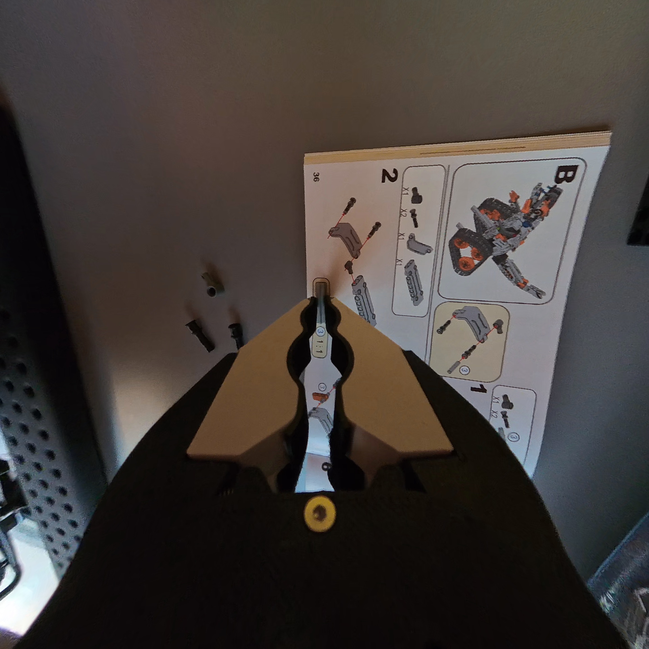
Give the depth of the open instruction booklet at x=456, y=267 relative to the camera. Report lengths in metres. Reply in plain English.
It's roughly 0.132 metres from the lens.
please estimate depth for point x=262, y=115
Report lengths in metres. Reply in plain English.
Point x=262, y=115 sits about 0.137 metres away.
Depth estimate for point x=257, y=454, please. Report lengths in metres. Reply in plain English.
0.065 metres from the camera.
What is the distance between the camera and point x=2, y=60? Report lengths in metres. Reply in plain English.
Around 0.164 metres.
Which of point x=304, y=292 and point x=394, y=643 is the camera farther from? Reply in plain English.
Point x=304, y=292, I'd say.
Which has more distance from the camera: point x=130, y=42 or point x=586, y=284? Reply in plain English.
Point x=130, y=42, it's more distant.
